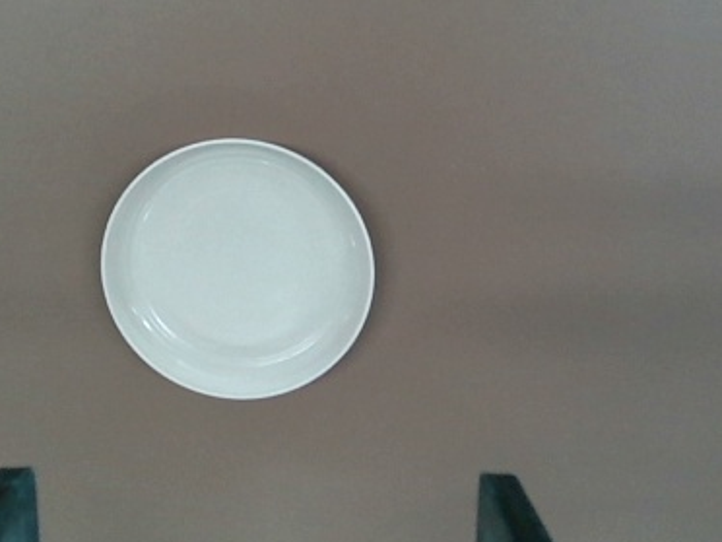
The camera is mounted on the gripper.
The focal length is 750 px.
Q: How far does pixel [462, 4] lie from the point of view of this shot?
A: 50.7 centimeters
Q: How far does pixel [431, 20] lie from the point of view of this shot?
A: 50.9 centimeters
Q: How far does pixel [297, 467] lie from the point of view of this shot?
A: 62.2 centimeters
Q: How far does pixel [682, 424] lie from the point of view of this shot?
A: 61.1 centimeters
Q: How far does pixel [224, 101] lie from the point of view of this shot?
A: 52.5 centimeters
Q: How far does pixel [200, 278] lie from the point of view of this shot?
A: 56.4 centimeters
